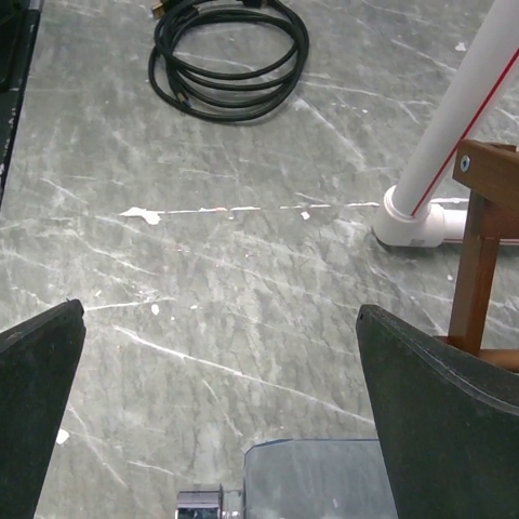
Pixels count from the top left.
Fingertips: closer than 97 millimetres to the white pipe at pixel (502, 38)?
(1) No
(2) Yes
1
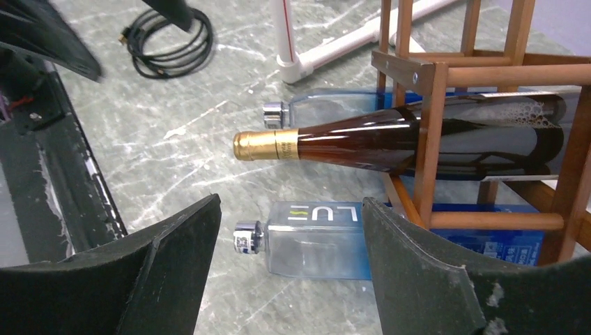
Fingertips: closer than 100 millimetres to the dark wine bottle at pixel (505, 129)?
(1) Yes
(2) No
2
